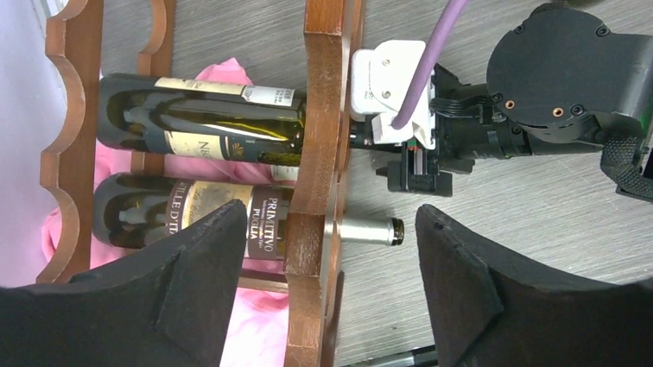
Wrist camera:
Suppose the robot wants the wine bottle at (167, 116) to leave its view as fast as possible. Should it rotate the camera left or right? Right
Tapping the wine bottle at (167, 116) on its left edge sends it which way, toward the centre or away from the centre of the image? Toward the centre
